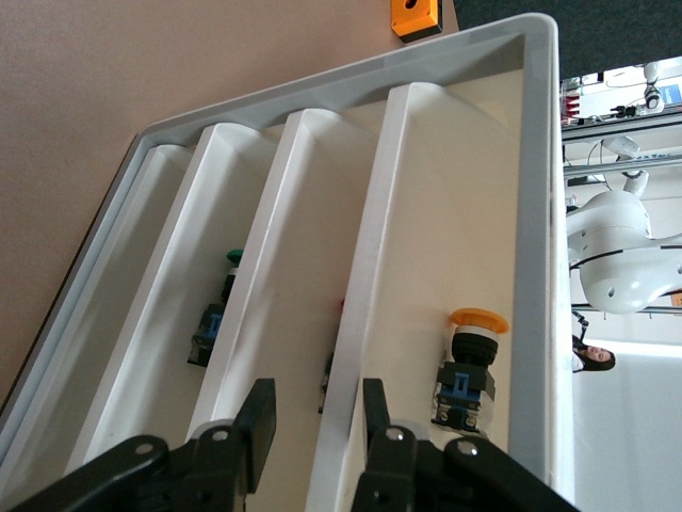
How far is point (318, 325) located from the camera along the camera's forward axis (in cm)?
24.2

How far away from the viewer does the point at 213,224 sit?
268 millimetres

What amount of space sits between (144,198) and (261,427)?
0.219 m

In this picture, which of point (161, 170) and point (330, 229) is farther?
point (161, 170)

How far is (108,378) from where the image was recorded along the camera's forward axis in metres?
0.215

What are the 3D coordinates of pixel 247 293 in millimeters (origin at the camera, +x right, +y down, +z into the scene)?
(-47, 16, 202)

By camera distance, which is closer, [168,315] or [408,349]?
[408,349]

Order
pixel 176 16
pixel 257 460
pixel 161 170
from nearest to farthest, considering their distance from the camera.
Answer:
pixel 257 460 → pixel 161 170 → pixel 176 16

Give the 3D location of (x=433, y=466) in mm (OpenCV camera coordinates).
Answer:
(24, 55, 110)

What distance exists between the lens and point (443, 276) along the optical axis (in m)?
0.252

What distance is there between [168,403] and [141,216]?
13.2cm

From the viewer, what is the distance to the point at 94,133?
0.287 m

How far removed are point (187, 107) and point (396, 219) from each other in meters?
0.255

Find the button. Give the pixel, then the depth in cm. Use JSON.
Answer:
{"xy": [469, 368], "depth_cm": 25.7}

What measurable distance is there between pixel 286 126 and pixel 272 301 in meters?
0.105

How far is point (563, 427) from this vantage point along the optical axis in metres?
0.130

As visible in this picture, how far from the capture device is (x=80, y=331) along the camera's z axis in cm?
25.8

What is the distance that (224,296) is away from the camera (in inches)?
10.74
